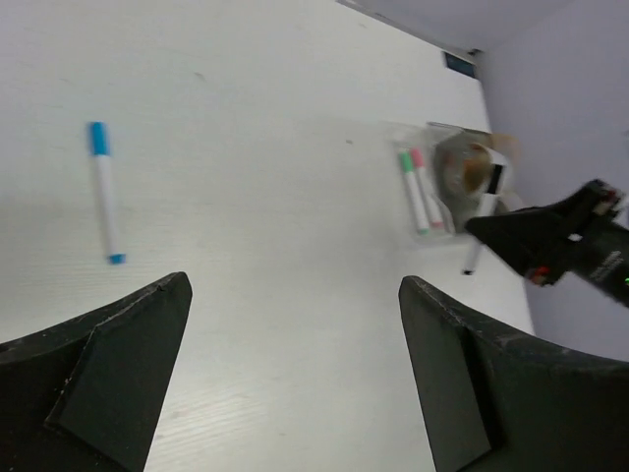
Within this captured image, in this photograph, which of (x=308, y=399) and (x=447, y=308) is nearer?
(x=447, y=308)

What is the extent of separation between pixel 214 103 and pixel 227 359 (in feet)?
0.86

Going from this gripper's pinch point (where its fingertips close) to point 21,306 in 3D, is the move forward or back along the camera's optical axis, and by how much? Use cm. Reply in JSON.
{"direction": "forward", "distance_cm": 13.1}

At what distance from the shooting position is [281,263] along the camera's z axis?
1.372 feet

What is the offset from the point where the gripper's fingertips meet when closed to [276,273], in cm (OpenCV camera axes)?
(-2.7, 1.9, 26.2)

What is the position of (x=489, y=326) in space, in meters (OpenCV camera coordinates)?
(0.044, 0.021, 0.091)

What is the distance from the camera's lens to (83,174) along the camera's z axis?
0.32m

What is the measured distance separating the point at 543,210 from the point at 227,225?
0.977ft

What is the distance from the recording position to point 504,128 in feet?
2.58

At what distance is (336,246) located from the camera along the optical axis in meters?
0.47

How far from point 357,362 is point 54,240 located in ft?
1.09

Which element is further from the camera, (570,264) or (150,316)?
(570,264)

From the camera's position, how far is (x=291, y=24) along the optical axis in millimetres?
494

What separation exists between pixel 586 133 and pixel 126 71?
736 millimetres

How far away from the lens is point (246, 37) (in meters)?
0.45

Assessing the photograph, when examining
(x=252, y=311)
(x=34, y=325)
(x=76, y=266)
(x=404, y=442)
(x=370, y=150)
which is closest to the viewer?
(x=34, y=325)

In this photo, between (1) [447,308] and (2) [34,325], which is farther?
(2) [34,325]

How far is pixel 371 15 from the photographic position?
0.61 metres

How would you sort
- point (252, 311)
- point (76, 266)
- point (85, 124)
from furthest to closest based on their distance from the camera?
point (252, 311) → point (85, 124) → point (76, 266)

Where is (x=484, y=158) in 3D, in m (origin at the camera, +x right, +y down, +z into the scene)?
(0.276, -0.126, 0.597)

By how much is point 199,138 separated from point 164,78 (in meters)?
0.07

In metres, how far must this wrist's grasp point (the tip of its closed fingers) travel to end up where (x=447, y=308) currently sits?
0.06

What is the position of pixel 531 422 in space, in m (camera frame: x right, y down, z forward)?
(0.037, 0.030, 0.062)

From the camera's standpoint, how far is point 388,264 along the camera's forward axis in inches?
20.23

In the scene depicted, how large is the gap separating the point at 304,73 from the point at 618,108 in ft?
1.79

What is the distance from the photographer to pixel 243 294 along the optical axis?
385 mm

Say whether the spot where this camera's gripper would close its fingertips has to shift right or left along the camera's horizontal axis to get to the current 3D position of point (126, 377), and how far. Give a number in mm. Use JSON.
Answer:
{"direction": "left", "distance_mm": 42}
